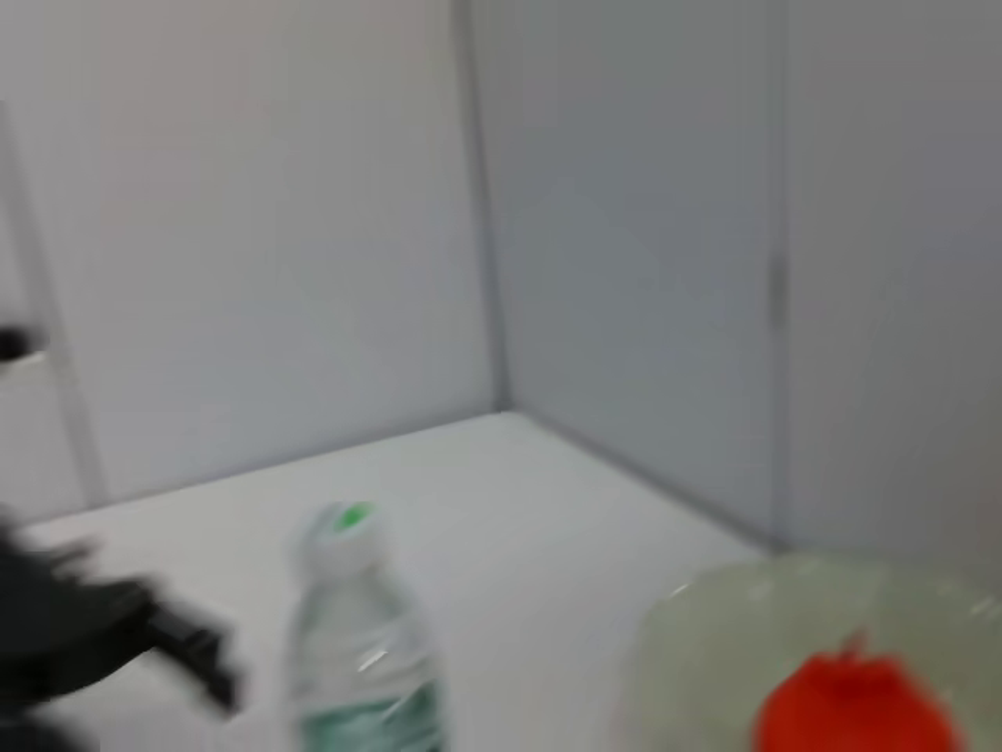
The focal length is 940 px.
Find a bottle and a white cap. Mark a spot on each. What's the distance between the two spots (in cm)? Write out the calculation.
Bottle: at (364, 682), depth ≈ 35.9 cm
White cap: at (342, 547), depth ≈ 33.9 cm
Difference across the image ≈ 5.4 cm
Depth difference = 35.9 − 33.9 = 2.0 cm
Straight-line distance = √(difference across the image² + depth difference²) = √(5.4² + 2.0²) = 5.8 cm
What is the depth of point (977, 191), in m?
0.475
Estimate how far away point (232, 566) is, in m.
0.705
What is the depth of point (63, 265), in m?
0.764
